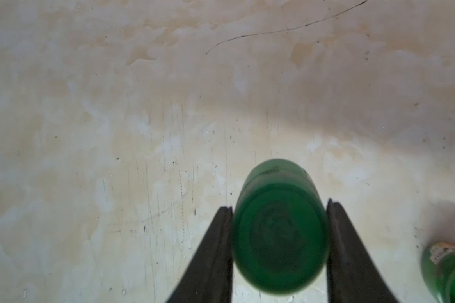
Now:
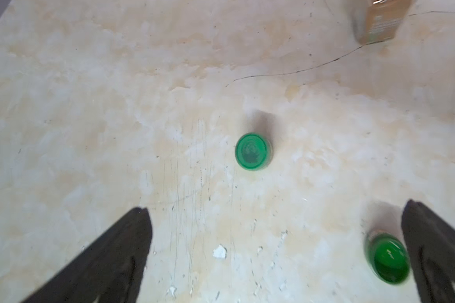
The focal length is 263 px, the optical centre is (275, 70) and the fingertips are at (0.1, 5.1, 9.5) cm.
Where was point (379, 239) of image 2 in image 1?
[453, 263]
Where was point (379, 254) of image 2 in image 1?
out of view
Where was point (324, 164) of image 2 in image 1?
[355, 153]
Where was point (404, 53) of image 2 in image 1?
out of view
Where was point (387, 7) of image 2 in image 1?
out of view
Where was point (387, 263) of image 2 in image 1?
out of view
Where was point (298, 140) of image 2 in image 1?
[315, 122]
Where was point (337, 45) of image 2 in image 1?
out of view
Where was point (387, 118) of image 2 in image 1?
[442, 81]
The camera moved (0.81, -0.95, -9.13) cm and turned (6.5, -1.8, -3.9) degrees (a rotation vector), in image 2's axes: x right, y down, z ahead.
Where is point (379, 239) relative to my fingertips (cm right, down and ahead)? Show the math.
Match in image 1: (453, 263)
Lens distortion: small
Corrected for the turn = (453, 263) rotated by (-6.5, 1.8, 3.9) degrees = (468, 333)
Parallax in y = 333 − 239 = 94 px
Pixels from centre = 333 − 70 = 263 px
Depth = (focal length × move down − pixels from centre × move ahead) ÷ parallax = (263 × (-0.95) − 263 × (-9.13)) ÷ 94 = (-249.85 − (-2401.19)) ÷ 94 = 2151.34 ÷ 94 = 22.9 cm
Right of the camera ≈ 9.2 cm
Down from the camera ≈ 13.7 cm
From the fingertips = (right, down, depth) − fingertips = (9.2, 13.7, 22.9) − (0.1, 5.1, 9.5) = (9.1, 8.6, 13.4) cm
Between the fingers? no
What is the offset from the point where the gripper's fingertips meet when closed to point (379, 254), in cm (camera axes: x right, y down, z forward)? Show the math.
Match in image 1: out of view, so can't triangulate
Estimated depth ≈ 21.9 cm
Right of the camera ≈ 8.7 cm
Down from the camera ≈ 14.3 cm
From the fingertips = (right, down, depth) − fingertips = (8.7, 14.3, 21.9) − (0.1, 5.1, 9.5) = (8.6, 9.2, 12.4) cm
Between the fingers? no
